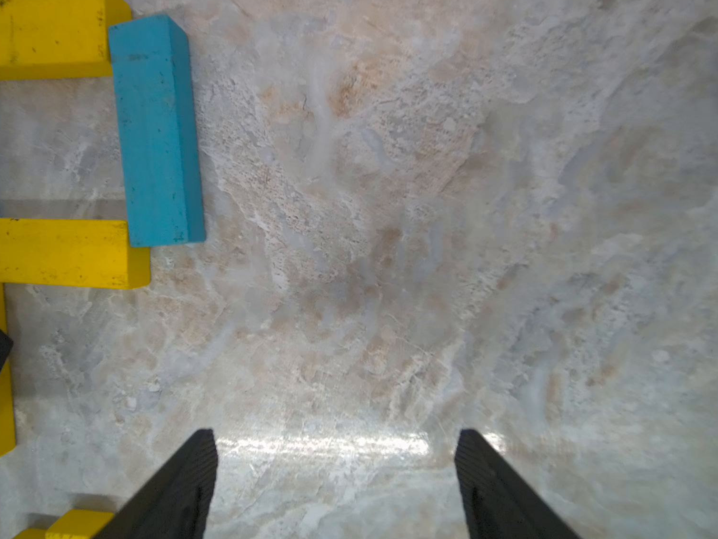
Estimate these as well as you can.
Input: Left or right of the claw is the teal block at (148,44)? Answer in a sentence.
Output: To grasp the teal block at (148,44), the jaws have to slide left.
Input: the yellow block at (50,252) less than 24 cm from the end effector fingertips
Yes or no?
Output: Yes
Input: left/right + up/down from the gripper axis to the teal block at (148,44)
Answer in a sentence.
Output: The sideways and vertical offset from the gripper's axis to the teal block at (148,44) is 0.083 m to the left and 0.105 m up.
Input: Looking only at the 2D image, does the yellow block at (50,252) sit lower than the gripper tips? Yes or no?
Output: No.
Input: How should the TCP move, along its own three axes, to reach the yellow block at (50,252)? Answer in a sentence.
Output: The TCP reaches the yellow block at (50,252) after a tool-frame translation of 0.139 m to the left, 0.025 m up and 0.075 m forward.
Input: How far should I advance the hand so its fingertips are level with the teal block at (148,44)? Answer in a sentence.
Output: The fingertips would come level with the teal block at (148,44) after a forward move of 0.098 m.
